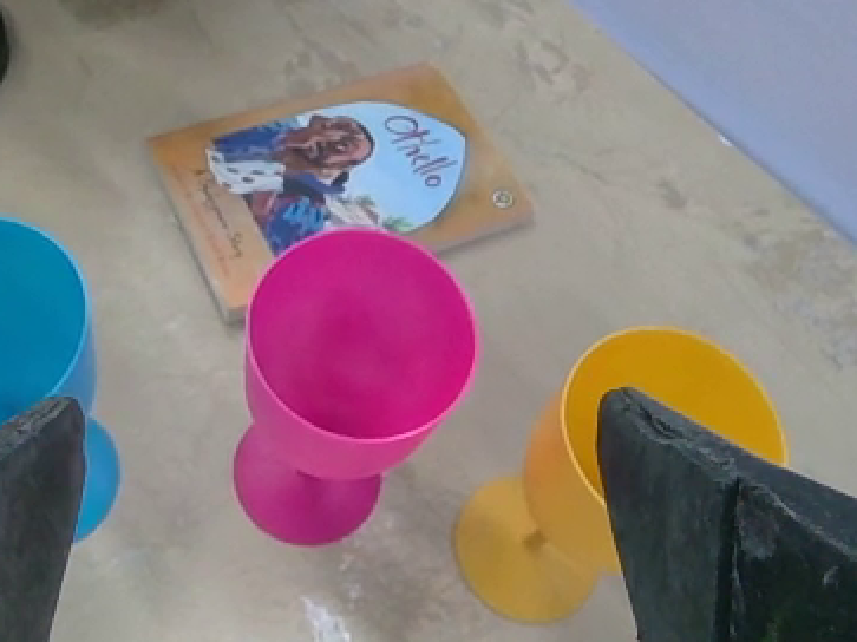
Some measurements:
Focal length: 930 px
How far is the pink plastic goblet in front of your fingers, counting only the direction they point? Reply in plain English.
About 15.4 cm along the axis.
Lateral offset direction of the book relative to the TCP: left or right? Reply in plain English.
Going by the photo, right.
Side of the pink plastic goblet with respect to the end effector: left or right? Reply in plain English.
I'm going with right.
